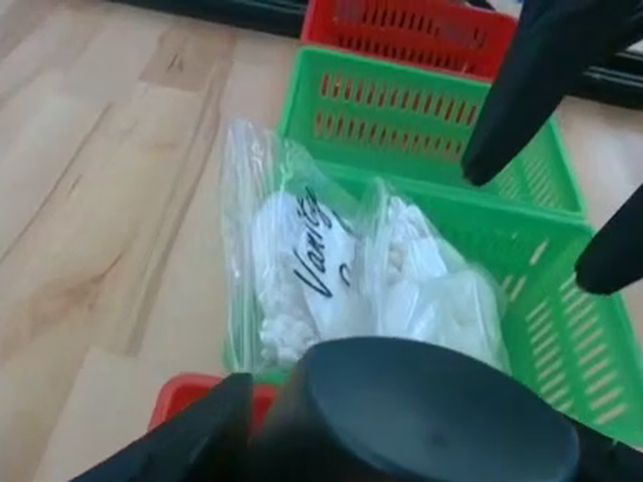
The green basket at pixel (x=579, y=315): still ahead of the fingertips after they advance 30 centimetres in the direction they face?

No.

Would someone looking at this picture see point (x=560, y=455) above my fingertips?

No.

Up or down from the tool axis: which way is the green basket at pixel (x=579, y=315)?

down

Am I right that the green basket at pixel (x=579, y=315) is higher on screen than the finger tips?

Yes.

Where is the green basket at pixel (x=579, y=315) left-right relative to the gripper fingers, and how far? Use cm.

right 10.4

